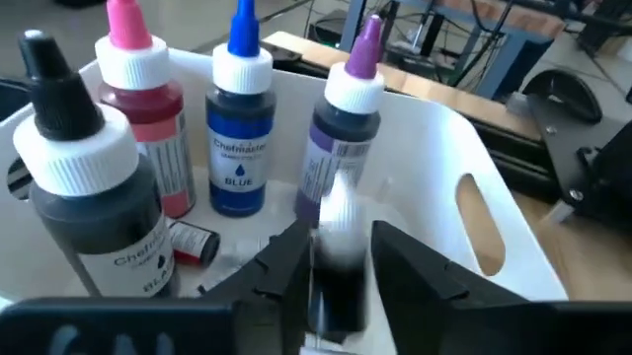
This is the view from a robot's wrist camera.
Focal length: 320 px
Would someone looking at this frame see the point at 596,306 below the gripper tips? yes
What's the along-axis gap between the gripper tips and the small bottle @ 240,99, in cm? 4.8 centimetres
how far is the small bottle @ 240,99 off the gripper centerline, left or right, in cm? 4.4 centimetres to the left
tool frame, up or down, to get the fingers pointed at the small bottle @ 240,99 up
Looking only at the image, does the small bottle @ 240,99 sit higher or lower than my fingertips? higher
